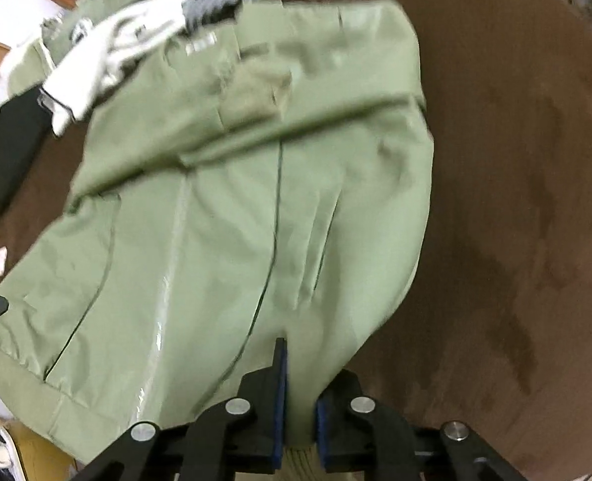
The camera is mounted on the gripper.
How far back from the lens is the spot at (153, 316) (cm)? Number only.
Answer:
29.9
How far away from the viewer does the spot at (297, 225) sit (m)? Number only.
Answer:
0.284
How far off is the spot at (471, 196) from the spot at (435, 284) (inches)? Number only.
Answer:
3.5
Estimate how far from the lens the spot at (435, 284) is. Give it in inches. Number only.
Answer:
9.3
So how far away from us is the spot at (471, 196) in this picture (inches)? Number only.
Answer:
9.7
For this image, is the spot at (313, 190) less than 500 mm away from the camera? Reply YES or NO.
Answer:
YES
